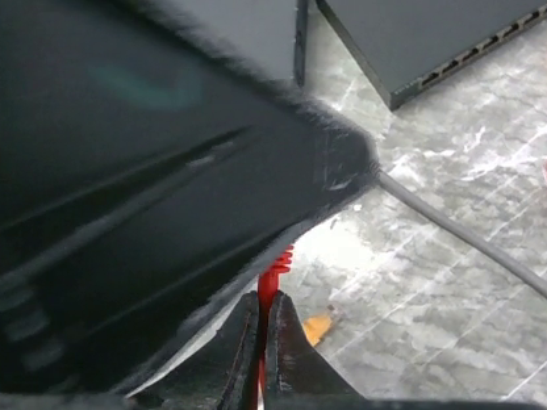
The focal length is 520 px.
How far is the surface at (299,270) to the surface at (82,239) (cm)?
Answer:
25.3 centimetres
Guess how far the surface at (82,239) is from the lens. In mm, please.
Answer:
77 millimetres
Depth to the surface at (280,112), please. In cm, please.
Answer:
9.7 centimetres
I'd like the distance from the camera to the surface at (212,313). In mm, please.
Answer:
90 millimetres
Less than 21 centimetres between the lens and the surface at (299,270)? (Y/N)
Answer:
N
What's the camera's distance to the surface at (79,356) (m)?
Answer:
0.074 metres
